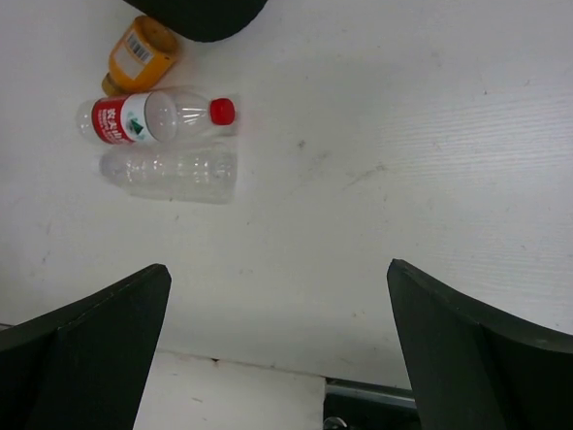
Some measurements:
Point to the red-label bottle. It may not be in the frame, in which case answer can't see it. (x=153, y=116)
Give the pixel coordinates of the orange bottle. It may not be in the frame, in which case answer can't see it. (x=139, y=53)
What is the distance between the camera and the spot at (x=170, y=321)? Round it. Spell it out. twenty inches
